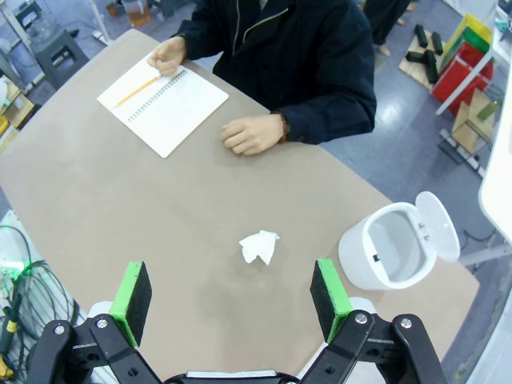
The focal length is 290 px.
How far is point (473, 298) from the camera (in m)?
0.524
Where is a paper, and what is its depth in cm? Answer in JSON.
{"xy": [259, 246], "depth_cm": 55.2}
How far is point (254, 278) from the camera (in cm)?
53.5
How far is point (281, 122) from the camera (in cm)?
58.2
